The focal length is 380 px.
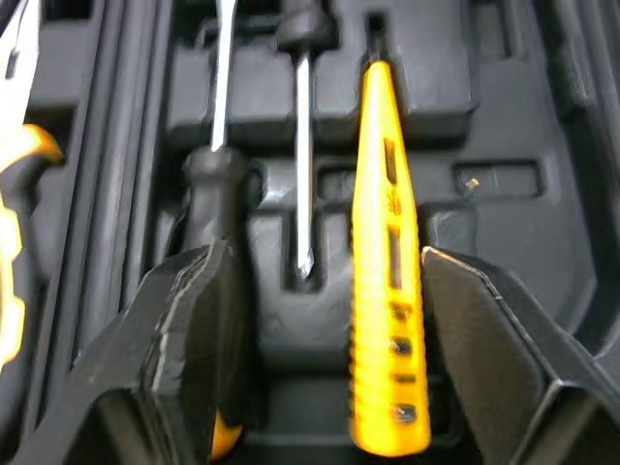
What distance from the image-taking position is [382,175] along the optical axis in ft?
0.34

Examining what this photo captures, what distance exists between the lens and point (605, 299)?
0.319ft

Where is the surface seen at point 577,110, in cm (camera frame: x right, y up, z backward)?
(7.8, 3.5, -11.0)

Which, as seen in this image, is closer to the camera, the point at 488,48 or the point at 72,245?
the point at 72,245

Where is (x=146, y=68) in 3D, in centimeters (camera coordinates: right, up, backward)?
(-5.0, 5.0, -11.6)

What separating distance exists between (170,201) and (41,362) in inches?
2.10

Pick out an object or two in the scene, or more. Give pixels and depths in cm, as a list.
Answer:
- yellow tester (387, 292): 9.2 cm
- black-handled screwdriver (214, 189): 10.6 cm

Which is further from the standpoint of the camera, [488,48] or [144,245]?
[488,48]

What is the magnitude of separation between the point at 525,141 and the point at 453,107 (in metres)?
0.03

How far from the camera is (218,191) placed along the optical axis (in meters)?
0.10

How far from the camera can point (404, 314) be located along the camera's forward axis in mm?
94

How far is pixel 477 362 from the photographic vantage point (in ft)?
0.25

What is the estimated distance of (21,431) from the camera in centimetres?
9.5

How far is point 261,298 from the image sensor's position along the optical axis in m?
0.10

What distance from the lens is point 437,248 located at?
10.1 cm

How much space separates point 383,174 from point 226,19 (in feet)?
0.24

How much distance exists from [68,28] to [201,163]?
0.07m
